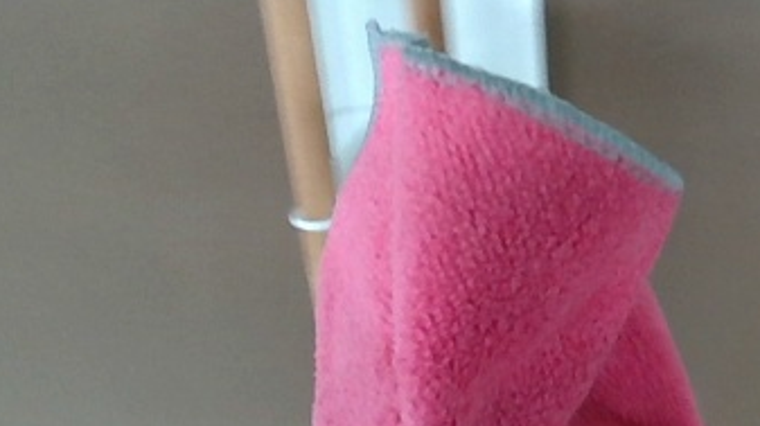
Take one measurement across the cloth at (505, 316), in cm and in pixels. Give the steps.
True size ≈ 7.8 cm
Edges: (318, 279), (674, 350)
Size in pixels = √((674 - 318)² + (350 - 279)²) = 363 px
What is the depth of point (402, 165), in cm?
17.2
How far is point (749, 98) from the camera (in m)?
0.406
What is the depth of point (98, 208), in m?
0.476
